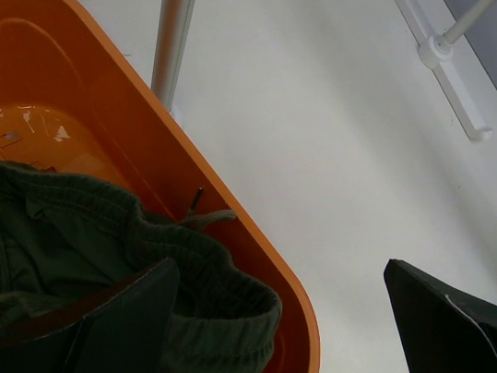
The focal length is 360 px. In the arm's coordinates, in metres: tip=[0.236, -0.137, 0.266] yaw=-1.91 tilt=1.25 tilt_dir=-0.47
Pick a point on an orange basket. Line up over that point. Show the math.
Orange basket: pixel (75, 110)
Where the gripper would land: (237, 297)
Error right in the image: about -0.143 m
Error up in the image: about 0.192 m
Image right, in the arm's axes = (cos(yaw), sin(yaw)) = (cos(-1.91), sin(-1.91)) = (-0.333, -0.943)
Image up, in the arm's axes = (-sin(yaw), cos(yaw)) = (0.943, -0.333)
Move = error right * image right + error up * image up = -0.143 * (-0.333, -0.943) + 0.192 * (0.943, -0.333) = (0.229, 0.071) m
Target = tip + move = (0.236, -0.137) + (0.229, 0.071) = (0.465, -0.066) m
Length of the move = sqrt(0.229^2 + 0.071^2) = 0.240 m
Lined up before the move (within 0.02 m)? 0.240 >= 0.02, so no
